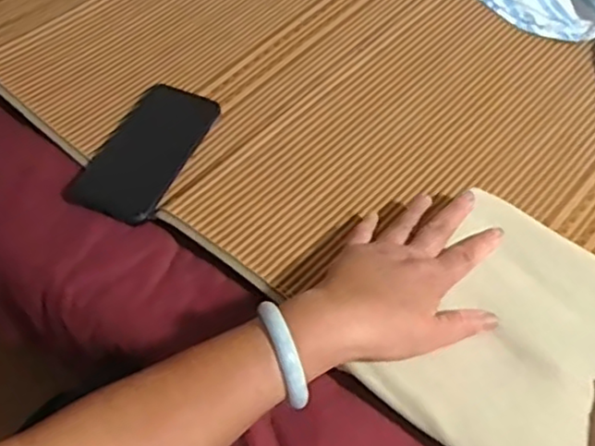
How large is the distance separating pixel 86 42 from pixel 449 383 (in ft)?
1.76

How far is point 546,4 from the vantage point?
77.6cm

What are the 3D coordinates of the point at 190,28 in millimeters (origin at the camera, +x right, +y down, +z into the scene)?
(-122, -222, 769)

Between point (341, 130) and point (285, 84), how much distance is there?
0.08m

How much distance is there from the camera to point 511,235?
1.822 ft

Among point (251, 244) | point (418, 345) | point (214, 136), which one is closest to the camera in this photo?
point (418, 345)

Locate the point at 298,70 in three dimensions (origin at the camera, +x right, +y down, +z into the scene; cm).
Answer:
(0.1, -16.3, 72.5)

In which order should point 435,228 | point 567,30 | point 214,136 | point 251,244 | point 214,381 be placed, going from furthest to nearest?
point 567,30, point 214,136, point 251,244, point 435,228, point 214,381

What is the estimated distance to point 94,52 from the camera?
741 mm

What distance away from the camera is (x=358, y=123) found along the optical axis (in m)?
0.68

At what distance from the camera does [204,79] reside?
0.71 meters

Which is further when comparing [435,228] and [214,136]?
[214,136]

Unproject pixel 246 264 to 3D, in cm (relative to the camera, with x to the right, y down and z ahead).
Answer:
(-4.4, 3.6, 58.2)

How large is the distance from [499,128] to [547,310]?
8.65 inches

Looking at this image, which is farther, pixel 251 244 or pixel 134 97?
pixel 134 97

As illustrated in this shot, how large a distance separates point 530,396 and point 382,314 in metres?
0.12

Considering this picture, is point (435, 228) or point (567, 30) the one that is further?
point (567, 30)

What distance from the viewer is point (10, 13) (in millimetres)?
783

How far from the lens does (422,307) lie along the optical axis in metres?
0.49

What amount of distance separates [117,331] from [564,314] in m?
0.35

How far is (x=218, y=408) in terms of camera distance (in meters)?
0.44

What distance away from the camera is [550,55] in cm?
73.4

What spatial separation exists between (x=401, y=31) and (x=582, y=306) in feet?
1.23
